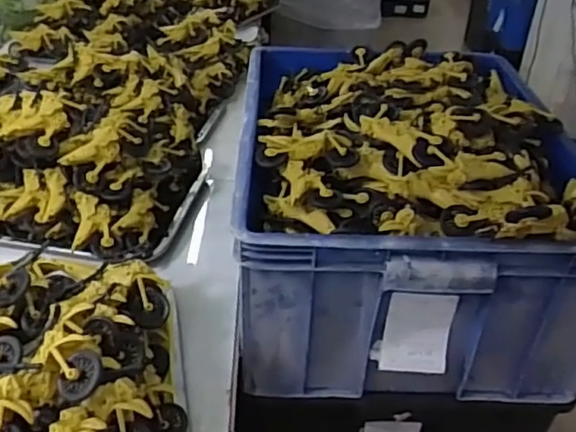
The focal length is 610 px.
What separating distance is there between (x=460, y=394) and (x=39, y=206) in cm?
56.0

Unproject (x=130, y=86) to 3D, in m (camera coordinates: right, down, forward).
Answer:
(-0.254, -0.209, 0.979)

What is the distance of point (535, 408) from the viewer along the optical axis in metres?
0.755

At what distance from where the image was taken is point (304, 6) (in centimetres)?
224.5

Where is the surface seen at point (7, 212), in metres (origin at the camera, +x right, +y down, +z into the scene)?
(-0.351, -0.004, 0.757)

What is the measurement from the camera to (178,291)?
0.720m

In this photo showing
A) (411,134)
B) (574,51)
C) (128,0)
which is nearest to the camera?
(411,134)

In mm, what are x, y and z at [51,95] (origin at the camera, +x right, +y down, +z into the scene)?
(-308, -157, 790)

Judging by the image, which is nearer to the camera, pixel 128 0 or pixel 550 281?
pixel 550 281

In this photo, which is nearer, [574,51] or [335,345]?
[335,345]

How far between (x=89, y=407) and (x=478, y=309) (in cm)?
39.5

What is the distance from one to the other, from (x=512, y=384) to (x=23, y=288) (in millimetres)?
545

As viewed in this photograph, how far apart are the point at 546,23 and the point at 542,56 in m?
0.136

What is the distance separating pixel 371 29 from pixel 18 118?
175.8 centimetres

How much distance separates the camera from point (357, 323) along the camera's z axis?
2.162 feet

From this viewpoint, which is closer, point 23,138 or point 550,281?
point 550,281

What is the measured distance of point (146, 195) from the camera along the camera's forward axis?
78.4 centimetres

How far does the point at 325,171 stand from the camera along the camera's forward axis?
2.303ft

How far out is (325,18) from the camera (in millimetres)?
2277

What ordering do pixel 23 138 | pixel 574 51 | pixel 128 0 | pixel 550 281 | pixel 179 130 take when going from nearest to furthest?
pixel 550 281
pixel 23 138
pixel 179 130
pixel 128 0
pixel 574 51

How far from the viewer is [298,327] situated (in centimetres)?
66.0

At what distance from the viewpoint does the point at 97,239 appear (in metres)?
0.733

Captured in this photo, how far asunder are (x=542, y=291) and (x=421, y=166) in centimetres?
17.9
